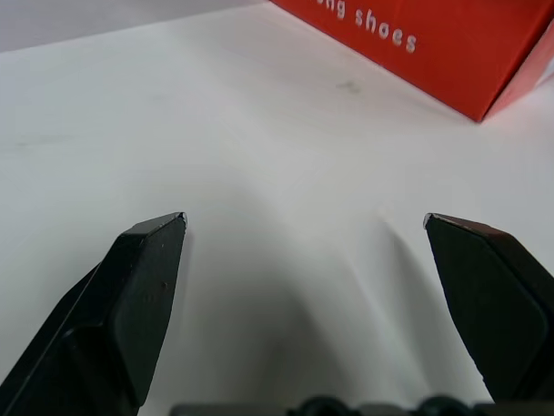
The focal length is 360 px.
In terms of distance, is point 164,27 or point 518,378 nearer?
point 518,378

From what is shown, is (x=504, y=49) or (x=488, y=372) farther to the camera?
(x=504, y=49)

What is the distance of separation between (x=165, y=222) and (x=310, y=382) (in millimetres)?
57

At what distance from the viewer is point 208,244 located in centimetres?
11.8

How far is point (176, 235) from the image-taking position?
0.099 meters

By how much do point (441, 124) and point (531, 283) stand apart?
0.122 m

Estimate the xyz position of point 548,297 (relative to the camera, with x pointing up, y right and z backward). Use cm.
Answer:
(-1.5, 4.7, -6.1)

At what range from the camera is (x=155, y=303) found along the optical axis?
7.7cm

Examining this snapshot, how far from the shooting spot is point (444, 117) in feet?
0.563

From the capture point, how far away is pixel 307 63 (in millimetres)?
195

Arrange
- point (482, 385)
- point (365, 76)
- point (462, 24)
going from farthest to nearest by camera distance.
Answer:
point (365, 76) → point (462, 24) → point (482, 385)

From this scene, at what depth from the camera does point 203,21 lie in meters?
0.218

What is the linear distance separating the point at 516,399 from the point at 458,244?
0.034 meters

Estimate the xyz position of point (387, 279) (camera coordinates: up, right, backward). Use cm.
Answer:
(-2.3, 3.5, -11.4)

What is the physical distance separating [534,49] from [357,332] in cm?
13.4

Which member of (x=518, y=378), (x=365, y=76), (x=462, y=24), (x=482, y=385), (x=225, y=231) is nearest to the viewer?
(x=518, y=378)

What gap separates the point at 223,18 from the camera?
222 millimetres

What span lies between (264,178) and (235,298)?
4.9 centimetres

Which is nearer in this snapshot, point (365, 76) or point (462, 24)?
point (462, 24)

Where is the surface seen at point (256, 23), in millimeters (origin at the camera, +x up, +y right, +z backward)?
(115, -13, -221)

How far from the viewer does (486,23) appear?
0.146 meters

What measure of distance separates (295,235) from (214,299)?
35mm

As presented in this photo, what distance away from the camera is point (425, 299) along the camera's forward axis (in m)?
0.110
